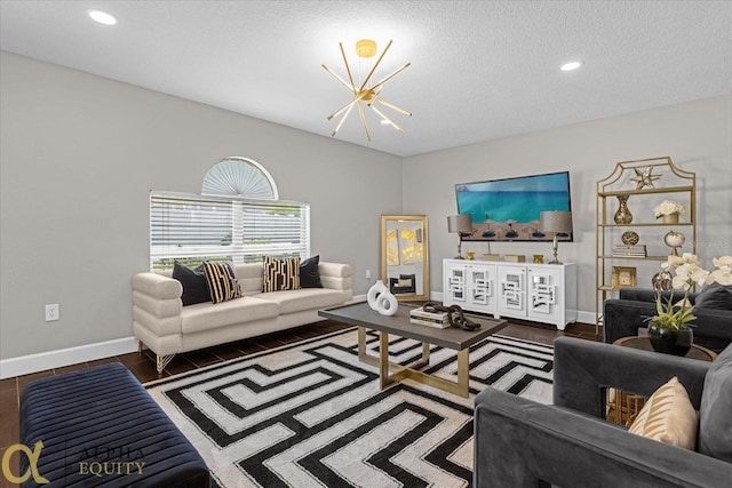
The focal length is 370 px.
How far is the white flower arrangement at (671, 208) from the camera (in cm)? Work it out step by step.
Opposite edges: (653, 210), (684, 206)
Real size ≈ 31.3 cm
Size in pixels = √((684 − 653)² + (210 − 206)²) = 31 px
Distance = focal length × real size / size in pixels = 370 × 31.3 / 31 = 373.6 cm
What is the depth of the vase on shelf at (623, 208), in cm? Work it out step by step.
Opposite edges: (623, 194), (623, 225)
Real size ≈ 33.6 cm
Size in pixels = 225 − 194 = 31 px
Distance = focal length × real size / size in pixels = 370 × 33.6 / 31 = 401.0 cm
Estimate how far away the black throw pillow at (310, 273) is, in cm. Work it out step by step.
Opposite edges: (311, 257), (310, 288)
Real size ≈ 37.2 cm
Size in pixels = √((311 − 310)² + (288 − 257)²) = 31 px
Distance = focal length × real size / size in pixels = 370 × 37.2 / 31 = 444.0 cm
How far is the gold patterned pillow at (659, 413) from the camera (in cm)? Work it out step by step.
Opposite edges: (629, 427), (695, 447)
Real size ≈ 19.3 cm
Size in pixels = √((695 − 629)² + (447 − 427)²) = 69 px
Distance = focal length × real size / size in pixels = 370 × 19.3 / 69 = 103.5 cm
